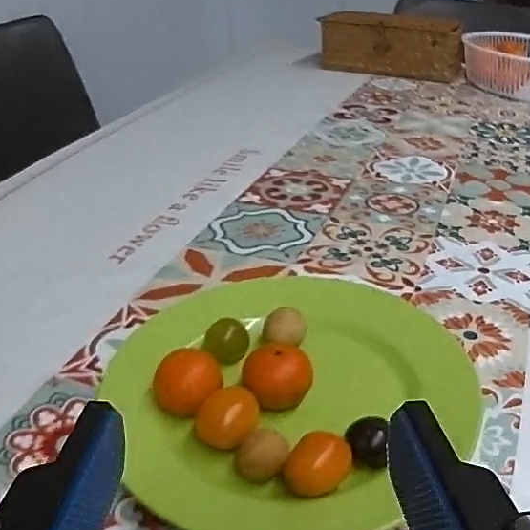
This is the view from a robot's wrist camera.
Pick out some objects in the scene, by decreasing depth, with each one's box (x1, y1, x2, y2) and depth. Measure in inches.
1. brown tissue box: [319, 11, 462, 82], 37.8 in
2. beige round fruit: [261, 307, 307, 347], 14.4 in
3. green fruit: [201, 318, 250, 365], 14.2 in
4. orange fruit: [241, 343, 313, 411], 12.6 in
5. orange fruit: [152, 348, 223, 418], 12.5 in
6. orange fruit: [194, 385, 260, 451], 11.7 in
7. dark purple fruit: [344, 416, 389, 469], 11.1 in
8. beige round fruit: [234, 427, 290, 484], 11.0 in
9. orange fruit: [281, 431, 353, 498], 10.6 in

